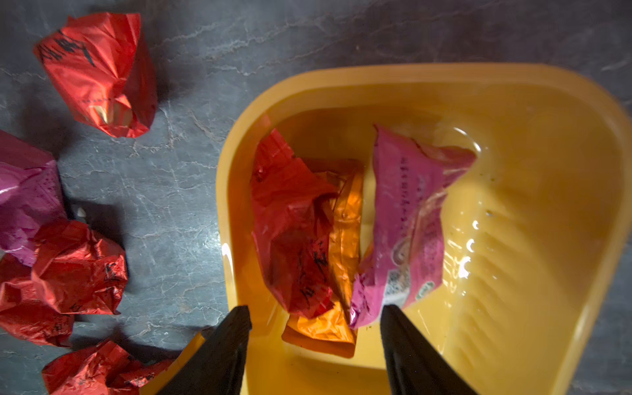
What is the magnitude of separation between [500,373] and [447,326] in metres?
0.043

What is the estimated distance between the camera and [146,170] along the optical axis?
176 millimetres

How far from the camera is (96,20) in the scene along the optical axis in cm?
11.2

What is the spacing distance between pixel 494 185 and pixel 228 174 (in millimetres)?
156

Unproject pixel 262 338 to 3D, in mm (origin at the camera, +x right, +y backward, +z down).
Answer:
(-33, -148, 89)

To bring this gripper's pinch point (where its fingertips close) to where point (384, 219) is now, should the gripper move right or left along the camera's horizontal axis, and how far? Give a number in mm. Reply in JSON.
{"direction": "right", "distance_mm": 34}

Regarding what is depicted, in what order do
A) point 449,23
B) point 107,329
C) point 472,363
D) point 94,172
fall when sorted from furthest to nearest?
point 107,329, point 94,172, point 472,363, point 449,23

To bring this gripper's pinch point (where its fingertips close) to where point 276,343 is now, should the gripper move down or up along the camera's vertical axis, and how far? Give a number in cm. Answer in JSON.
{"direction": "down", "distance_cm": 5.8}

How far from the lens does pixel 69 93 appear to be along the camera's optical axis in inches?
4.94

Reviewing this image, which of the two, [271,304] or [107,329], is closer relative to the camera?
[271,304]

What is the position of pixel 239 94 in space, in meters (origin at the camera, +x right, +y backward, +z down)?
(-0.050, -0.153, -0.065)

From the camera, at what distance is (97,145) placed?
0.577ft

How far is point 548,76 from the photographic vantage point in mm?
75

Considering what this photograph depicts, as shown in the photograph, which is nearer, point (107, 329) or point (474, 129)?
point (474, 129)

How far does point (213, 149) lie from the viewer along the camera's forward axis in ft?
0.542

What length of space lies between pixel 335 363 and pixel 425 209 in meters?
0.164

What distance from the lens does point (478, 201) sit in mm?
148

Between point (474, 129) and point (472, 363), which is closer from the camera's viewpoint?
point (474, 129)

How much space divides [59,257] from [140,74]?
14.2 cm

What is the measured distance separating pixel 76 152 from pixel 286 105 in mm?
200

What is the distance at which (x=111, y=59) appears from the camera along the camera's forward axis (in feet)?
0.383

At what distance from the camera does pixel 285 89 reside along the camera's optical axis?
87 mm

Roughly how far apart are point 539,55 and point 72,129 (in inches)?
12.80

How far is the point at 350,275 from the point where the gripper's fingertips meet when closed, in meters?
0.052

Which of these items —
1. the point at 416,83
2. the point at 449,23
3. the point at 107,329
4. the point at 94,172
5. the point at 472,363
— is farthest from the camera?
the point at 107,329

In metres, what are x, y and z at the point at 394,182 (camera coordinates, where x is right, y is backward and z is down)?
(0.038, -0.103, -0.005)

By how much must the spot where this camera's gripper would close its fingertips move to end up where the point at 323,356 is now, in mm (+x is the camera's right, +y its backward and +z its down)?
(10, -100, 82)
